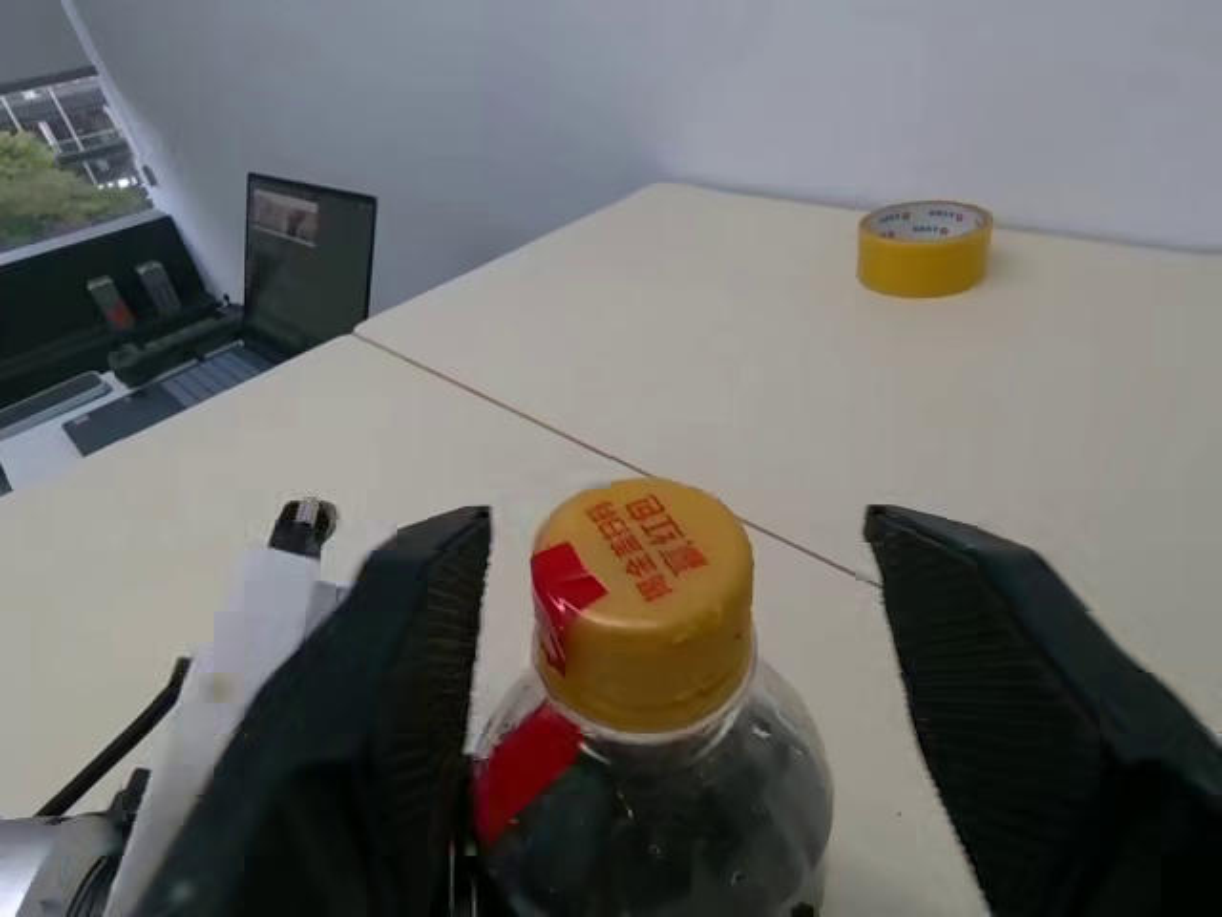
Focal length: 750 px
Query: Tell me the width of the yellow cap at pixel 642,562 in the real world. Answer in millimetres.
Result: 25
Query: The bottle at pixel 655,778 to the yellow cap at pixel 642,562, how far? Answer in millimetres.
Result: 32
